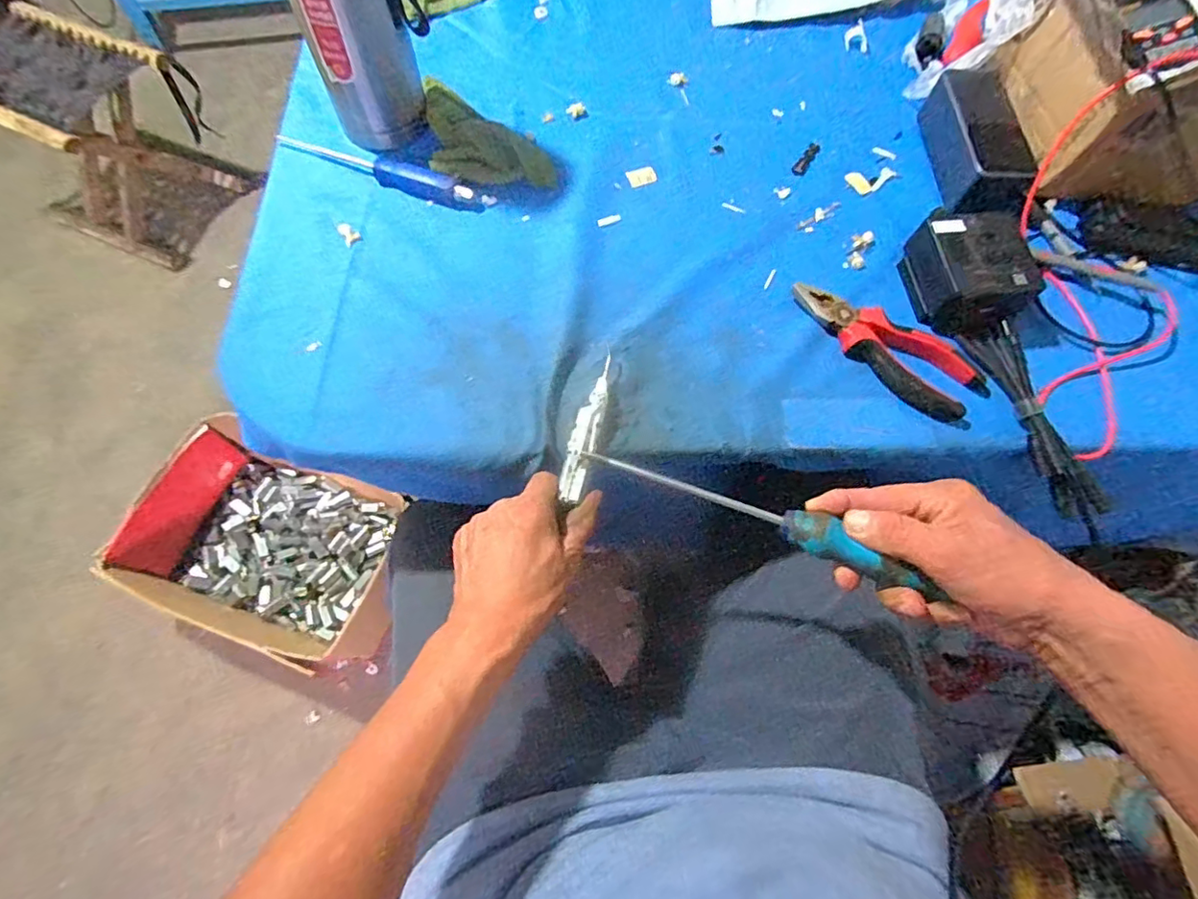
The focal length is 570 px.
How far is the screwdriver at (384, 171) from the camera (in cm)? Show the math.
Opposite edges: (278, 135), (491, 205)
Physical size parallel to the image plane ~ 19.7 cm
Size in the image = sqrt((491 - 278)**2 + (205 - 135)**2) = 224 px
Distance = focal length * physical size / size in the image = 570 * 19.7 / 224 = 50.1 cm
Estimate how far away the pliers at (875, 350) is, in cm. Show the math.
Opposite edges: (792, 287), (965, 427)
Physical size parallel to the image plane ~ 17.5 cm
Size in the image = sqrt((965 - 792)**2 + (427 - 287)**2) = 223 px
Distance = focal length * physical size / size in the image = 570 * 17.5 / 223 = 44.7 cm
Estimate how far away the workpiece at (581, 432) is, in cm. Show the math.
Opposite edges: (610, 353), (566, 510)
Physical size parallel to the image plane ~ 11.7 cm
Size in the image = sqrt((610 - 566)**2 + (510 - 353)**2) = 163 px
Distance = focal length * physical size / size in the image = 570 * 11.7 / 163 = 40.9 cm
